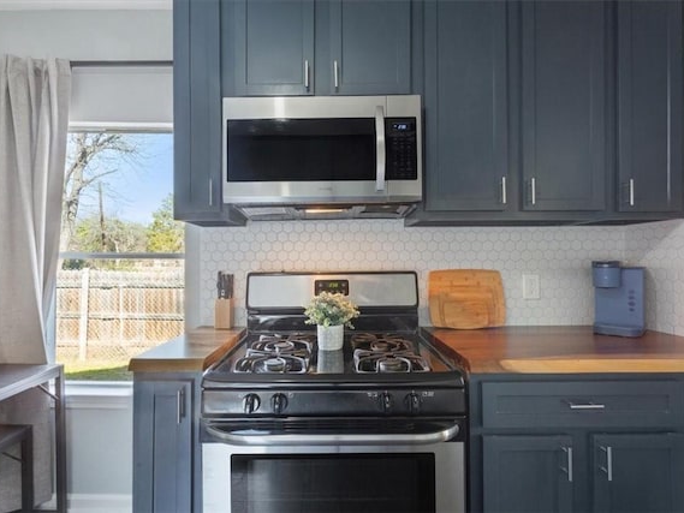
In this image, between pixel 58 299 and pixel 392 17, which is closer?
pixel 392 17

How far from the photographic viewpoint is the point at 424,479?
1298 mm

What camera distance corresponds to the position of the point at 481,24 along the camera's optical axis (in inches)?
67.6

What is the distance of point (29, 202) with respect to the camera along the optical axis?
6.35 ft

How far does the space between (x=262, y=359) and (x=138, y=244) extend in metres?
1.21

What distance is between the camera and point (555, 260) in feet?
6.73

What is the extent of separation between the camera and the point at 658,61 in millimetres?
1729

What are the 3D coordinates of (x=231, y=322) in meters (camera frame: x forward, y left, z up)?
(1.96, 0.54, -0.32)

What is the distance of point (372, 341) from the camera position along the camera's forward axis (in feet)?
5.82

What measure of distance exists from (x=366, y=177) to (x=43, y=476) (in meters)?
2.16

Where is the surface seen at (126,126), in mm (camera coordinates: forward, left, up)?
(2149, 1164, 702)

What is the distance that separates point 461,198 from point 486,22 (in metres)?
0.75

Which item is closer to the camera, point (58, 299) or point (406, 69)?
point (406, 69)

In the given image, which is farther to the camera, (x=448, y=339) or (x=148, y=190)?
(x=148, y=190)

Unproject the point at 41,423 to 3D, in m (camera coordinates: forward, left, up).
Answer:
(1.99, 1.52, -0.84)

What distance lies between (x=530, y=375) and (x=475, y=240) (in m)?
0.84

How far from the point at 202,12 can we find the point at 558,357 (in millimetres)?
1911

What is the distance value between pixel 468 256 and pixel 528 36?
99 cm

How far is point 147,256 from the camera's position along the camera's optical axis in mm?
2186

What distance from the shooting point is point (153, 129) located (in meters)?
2.17

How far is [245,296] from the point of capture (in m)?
1.98
